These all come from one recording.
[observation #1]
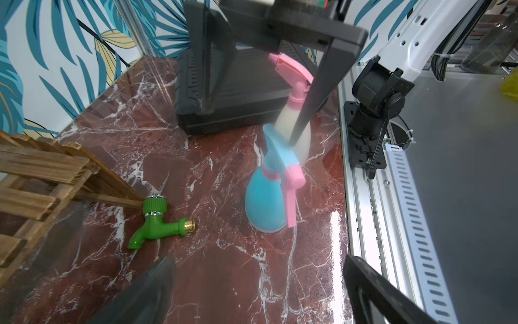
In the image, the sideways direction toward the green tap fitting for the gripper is left.
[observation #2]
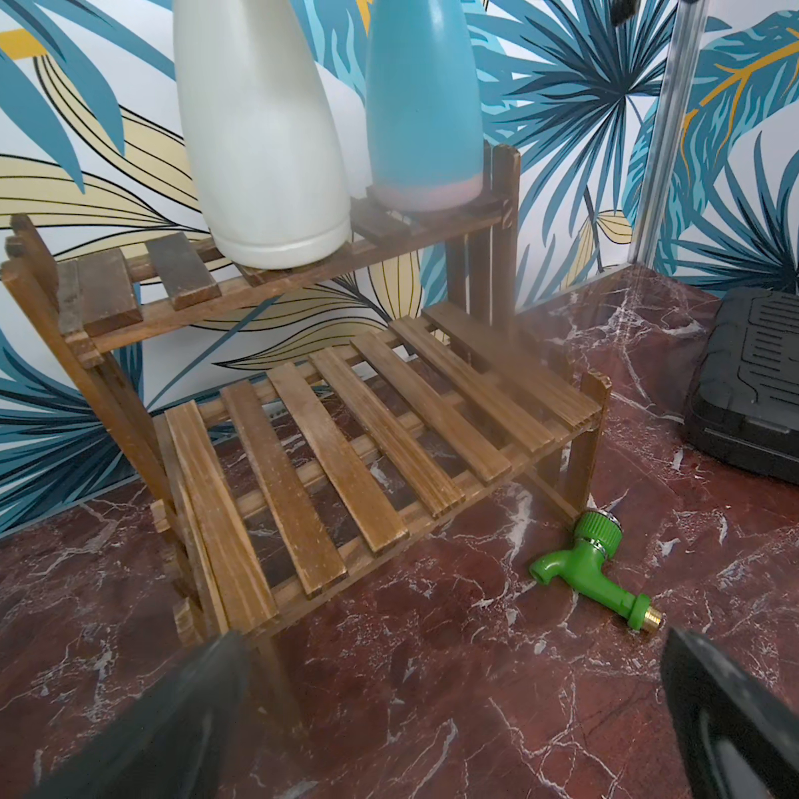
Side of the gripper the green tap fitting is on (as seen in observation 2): right
